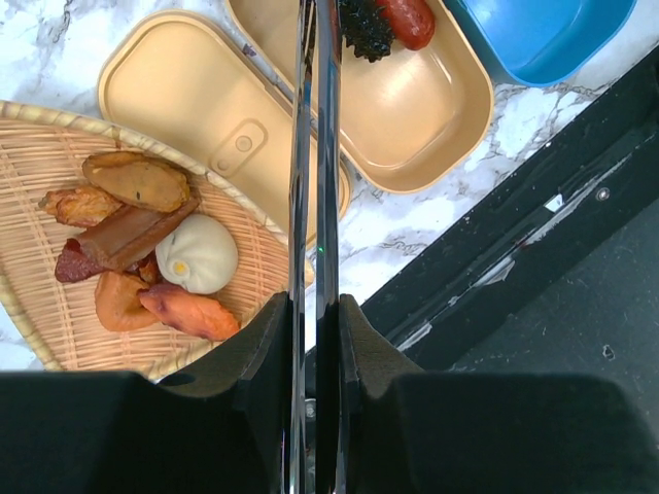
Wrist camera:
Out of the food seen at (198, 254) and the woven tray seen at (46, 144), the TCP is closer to the food.
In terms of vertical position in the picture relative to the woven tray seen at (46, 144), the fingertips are further down.
